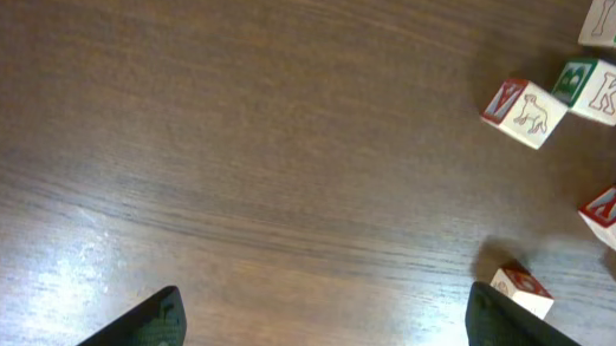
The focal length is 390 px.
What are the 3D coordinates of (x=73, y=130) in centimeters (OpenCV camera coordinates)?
(-15.2, -2.8, 25.7)

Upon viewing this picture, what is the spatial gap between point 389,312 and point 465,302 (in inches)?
2.35

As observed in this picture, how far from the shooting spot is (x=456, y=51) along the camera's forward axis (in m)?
0.233

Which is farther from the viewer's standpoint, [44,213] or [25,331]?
[25,331]

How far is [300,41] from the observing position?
234mm

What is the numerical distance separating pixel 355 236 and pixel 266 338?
0.372ft

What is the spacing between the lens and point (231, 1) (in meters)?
0.228

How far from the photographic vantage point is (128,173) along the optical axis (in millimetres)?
265

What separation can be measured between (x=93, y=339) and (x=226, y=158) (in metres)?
0.195

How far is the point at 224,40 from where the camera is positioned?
236 millimetres

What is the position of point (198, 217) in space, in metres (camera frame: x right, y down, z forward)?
(-0.077, 0.032, 0.275)

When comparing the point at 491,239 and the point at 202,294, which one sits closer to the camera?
the point at 491,239

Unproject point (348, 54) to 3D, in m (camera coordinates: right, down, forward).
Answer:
(0.025, -0.073, 0.236)

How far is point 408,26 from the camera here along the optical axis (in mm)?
230

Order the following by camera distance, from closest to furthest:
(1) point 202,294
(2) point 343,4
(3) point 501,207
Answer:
1. (2) point 343,4
2. (3) point 501,207
3. (1) point 202,294

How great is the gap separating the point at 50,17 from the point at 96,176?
10.1cm

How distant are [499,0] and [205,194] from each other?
0.739 ft

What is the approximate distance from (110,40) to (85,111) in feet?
0.161

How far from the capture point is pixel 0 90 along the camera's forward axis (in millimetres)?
249

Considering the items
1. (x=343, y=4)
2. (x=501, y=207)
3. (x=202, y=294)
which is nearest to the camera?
(x=343, y=4)

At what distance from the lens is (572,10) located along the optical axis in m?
0.223

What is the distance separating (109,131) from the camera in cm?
25.6

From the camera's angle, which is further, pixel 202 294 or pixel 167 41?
pixel 202 294
